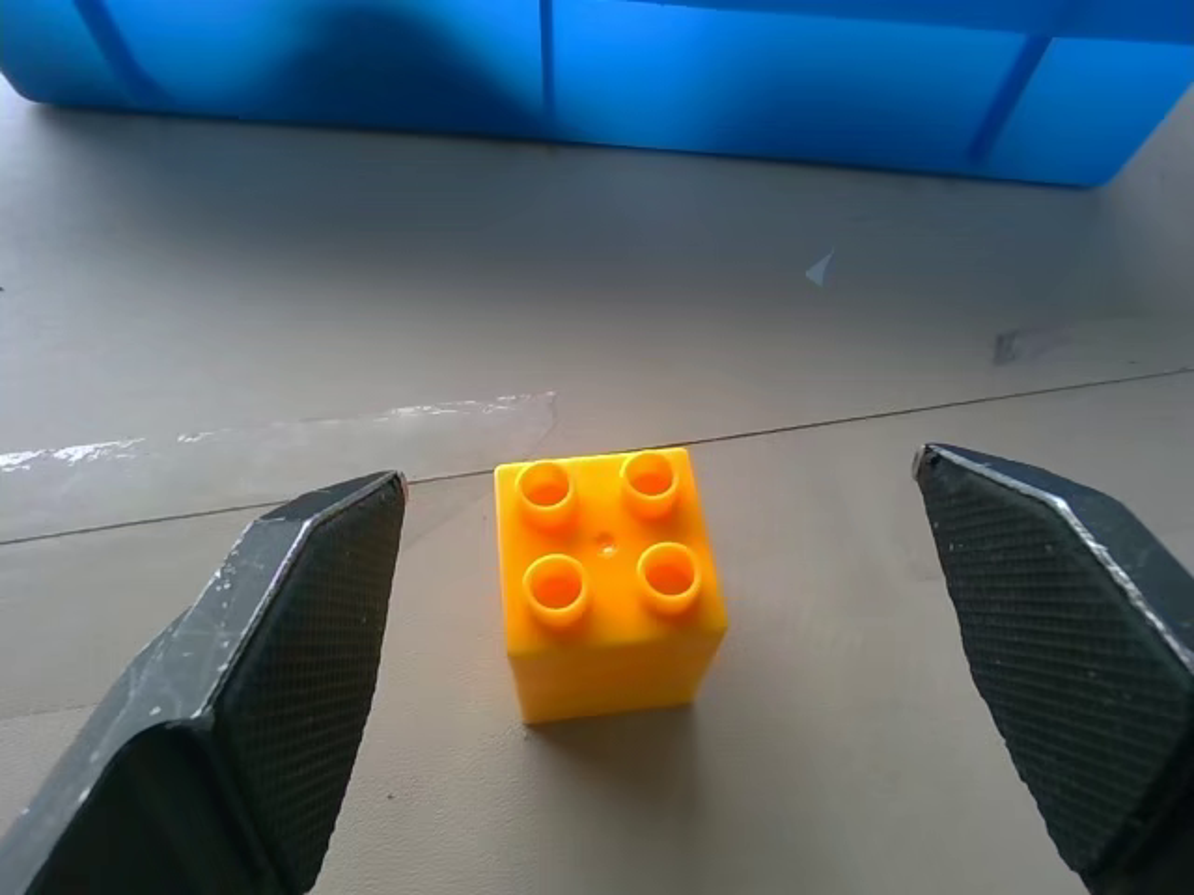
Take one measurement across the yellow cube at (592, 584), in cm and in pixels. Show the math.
Real span ≈ 3.0 cm
Edge pixels: (501, 596), (716, 569)
Span in pixels = sqrt((716 - 501)^2 + (596 - 569)^2) = 217 px
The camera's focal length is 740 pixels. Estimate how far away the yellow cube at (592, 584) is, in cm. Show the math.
Depth = focal length * real span / span in pixels = 740 * 3.0 / 217 = 10.2 cm
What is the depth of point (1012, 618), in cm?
7.9
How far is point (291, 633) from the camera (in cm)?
6.6
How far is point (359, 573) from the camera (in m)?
0.083
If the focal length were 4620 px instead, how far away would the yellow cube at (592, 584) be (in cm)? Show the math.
Depth = focal length * real span / span in pixels = 4620 * 3.0 / 217 = 63.9 cm
